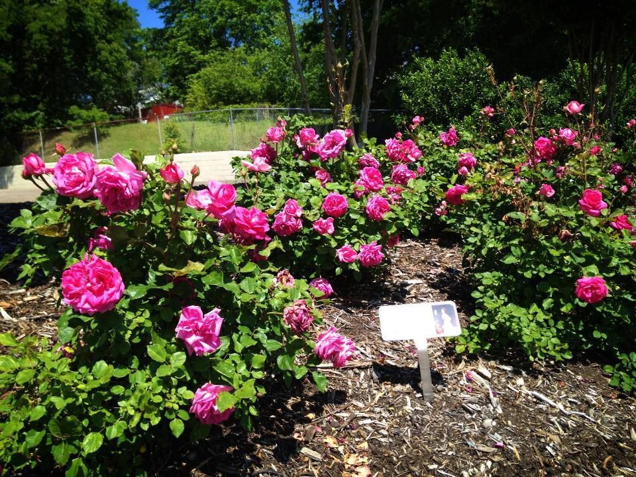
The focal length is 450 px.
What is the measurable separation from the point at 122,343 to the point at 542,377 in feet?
7.07

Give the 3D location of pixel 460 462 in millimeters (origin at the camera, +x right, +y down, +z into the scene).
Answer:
(616, 967, 1952)

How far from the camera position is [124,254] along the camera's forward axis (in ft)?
5.55

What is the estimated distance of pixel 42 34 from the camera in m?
22.8

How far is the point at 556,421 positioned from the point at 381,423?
2.78ft

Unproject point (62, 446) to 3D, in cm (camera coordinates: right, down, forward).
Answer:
(-79, 64, 140)

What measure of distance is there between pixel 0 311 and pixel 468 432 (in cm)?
273

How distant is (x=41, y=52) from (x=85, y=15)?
4.30m

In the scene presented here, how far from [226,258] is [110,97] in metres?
34.1

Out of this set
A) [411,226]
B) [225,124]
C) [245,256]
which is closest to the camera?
[245,256]

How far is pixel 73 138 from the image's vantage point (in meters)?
17.4

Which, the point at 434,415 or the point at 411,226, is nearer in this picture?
the point at 434,415

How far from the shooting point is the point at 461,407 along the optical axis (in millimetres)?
2273

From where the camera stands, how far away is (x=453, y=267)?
3939 mm

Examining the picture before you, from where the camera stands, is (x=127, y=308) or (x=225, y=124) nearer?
(x=127, y=308)

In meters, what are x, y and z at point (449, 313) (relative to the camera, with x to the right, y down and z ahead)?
(0.64, 0.37, 2.21)

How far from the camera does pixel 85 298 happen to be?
1.36 metres

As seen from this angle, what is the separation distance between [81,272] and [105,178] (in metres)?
0.30

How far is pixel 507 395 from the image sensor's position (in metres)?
2.36

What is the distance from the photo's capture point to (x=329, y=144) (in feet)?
10.5

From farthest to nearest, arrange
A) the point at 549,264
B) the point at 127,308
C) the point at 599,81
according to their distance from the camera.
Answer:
the point at 599,81
the point at 549,264
the point at 127,308

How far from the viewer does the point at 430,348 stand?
2760 mm

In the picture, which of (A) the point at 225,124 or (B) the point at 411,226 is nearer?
(B) the point at 411,226
